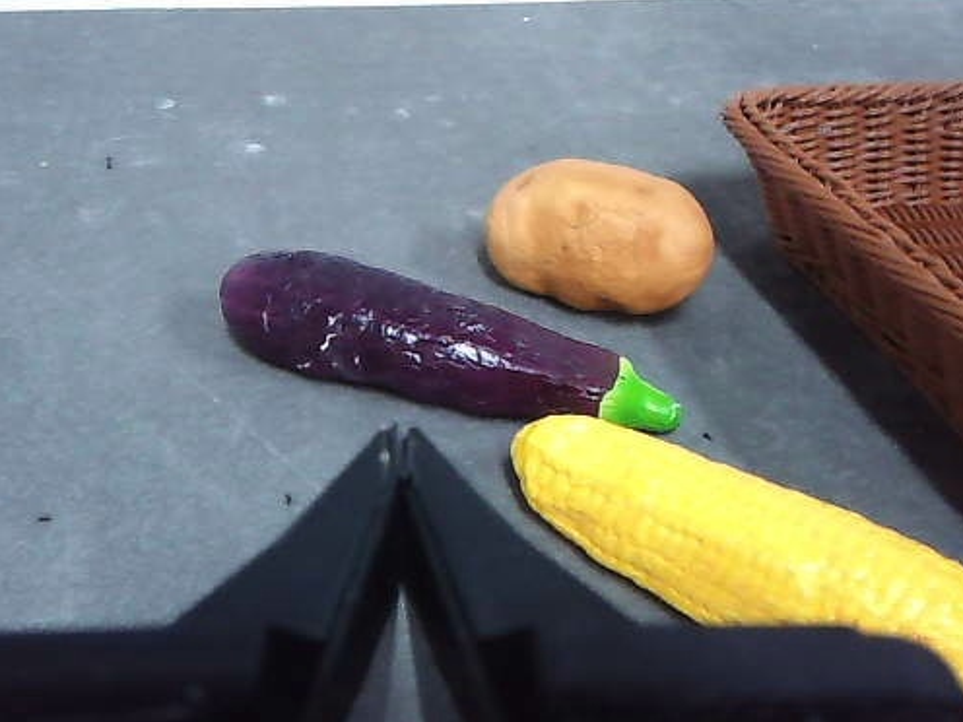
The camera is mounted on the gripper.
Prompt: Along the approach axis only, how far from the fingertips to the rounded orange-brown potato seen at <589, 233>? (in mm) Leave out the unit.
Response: 211

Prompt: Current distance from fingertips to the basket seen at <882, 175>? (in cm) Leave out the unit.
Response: 38.9

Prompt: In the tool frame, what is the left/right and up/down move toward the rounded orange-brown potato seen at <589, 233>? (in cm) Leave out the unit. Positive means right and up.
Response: +7.4, -3.2

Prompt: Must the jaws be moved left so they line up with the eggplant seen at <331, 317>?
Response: yes

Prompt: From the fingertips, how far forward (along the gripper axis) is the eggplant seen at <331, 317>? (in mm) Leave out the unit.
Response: 169

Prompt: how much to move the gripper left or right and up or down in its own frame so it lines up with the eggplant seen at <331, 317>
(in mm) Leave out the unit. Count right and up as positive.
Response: -24, -49

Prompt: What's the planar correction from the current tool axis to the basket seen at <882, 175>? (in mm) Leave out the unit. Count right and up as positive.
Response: +235, -32

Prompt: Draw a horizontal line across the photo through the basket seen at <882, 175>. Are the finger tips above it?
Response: no

